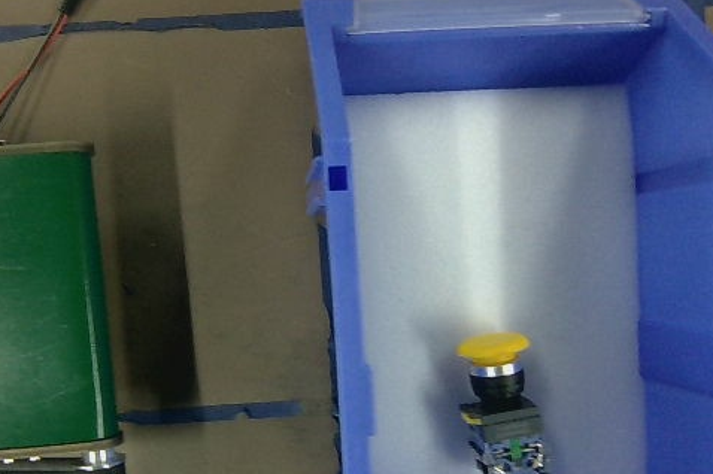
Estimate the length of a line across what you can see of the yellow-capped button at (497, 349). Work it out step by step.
Real size ≈ 3.5 cm
Endpoints: (457, 349), (524, 349)
Size in the image = 524 − 457 = 67 px
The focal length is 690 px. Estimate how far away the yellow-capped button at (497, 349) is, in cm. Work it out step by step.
Distance from the camera = focal length × real size ÷ size in the image = 690 × 3.5 ÷ 67 = 36.0 cm
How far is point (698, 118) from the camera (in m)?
0.339
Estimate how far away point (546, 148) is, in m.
0.398
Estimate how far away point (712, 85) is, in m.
0.328
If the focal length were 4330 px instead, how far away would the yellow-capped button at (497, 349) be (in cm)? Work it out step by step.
Distance from the camera = focal length × real size ÷ size in the image = 4330 × 3.5 ÷ 67 = 226.2 cm
